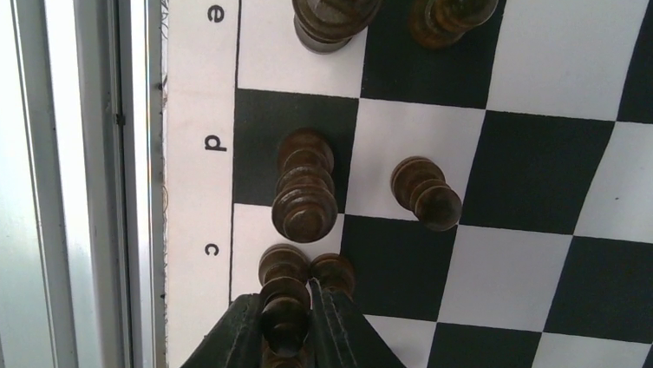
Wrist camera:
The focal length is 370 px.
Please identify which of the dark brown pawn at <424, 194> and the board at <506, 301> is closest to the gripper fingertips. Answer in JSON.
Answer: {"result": "dark brown pawn"}
